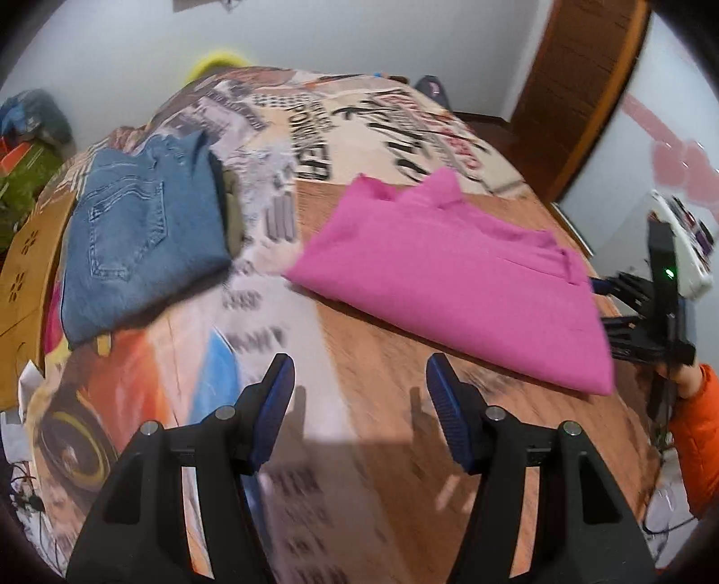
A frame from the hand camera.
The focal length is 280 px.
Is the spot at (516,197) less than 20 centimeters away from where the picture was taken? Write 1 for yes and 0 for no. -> 0
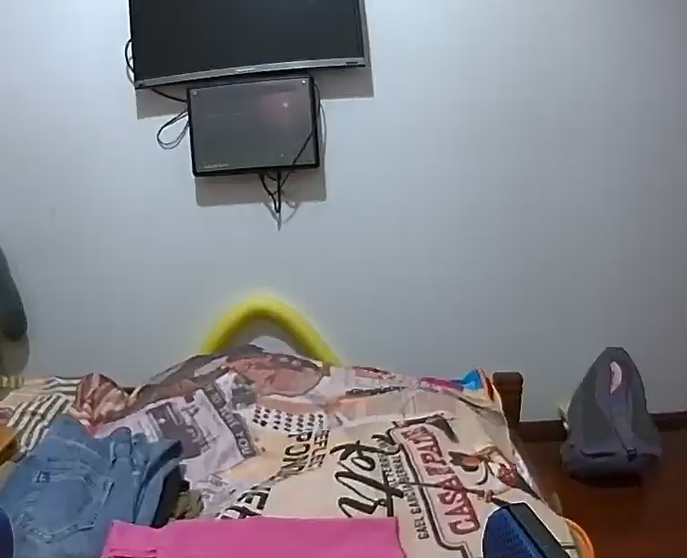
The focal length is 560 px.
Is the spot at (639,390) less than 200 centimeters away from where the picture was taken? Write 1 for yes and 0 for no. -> 1
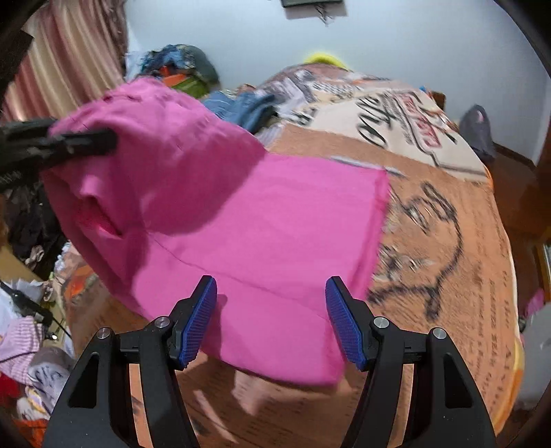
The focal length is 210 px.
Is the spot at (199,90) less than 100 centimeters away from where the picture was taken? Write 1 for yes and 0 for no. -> 0
